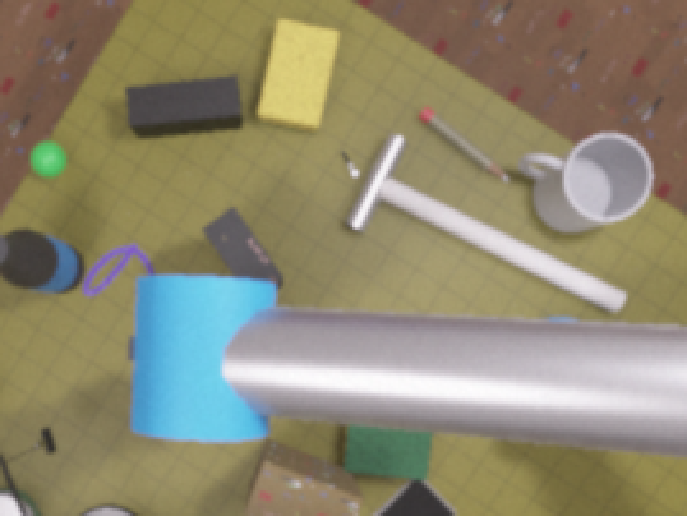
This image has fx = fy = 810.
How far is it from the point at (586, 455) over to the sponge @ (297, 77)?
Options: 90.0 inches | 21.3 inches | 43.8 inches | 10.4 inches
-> 21.3 inches
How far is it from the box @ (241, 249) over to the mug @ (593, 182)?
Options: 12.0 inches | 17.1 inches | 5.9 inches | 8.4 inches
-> 17.1 inches
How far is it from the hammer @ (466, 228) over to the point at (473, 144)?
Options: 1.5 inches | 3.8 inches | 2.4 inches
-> 3.8 inches
